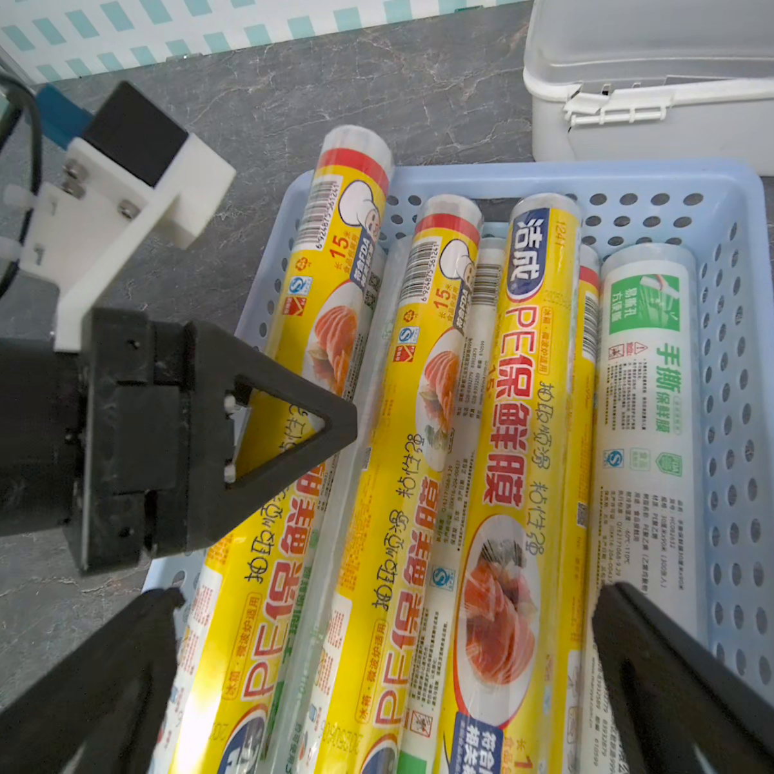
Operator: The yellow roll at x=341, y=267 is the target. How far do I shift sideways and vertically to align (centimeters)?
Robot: Left: 2.1 cm; up: 3.8 cm
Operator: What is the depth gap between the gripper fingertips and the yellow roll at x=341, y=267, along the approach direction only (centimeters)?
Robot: About 14.6 cm
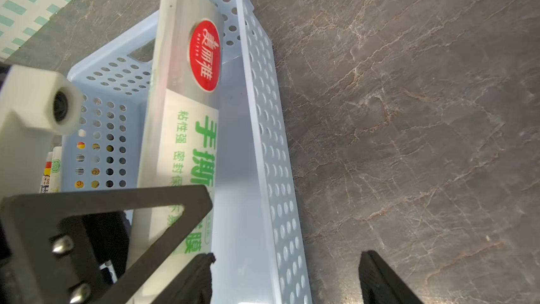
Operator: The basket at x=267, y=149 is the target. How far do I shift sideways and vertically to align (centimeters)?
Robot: Left: 1.4 cm; up: 1.6 cm
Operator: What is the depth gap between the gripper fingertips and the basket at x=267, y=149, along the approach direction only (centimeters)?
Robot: About 8.2 cm
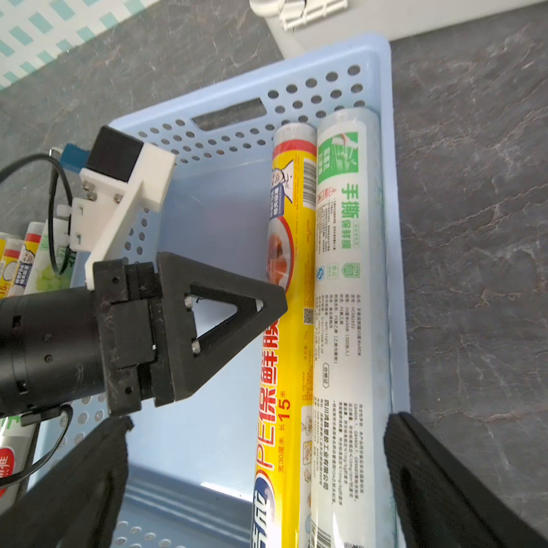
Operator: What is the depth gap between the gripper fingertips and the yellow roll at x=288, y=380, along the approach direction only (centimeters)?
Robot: About 9.2 cm
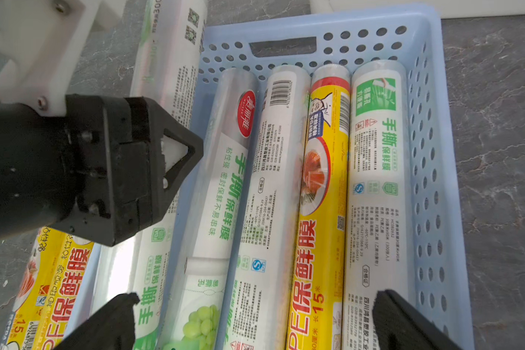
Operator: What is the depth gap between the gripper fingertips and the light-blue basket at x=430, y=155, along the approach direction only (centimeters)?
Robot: About 9.8 cm
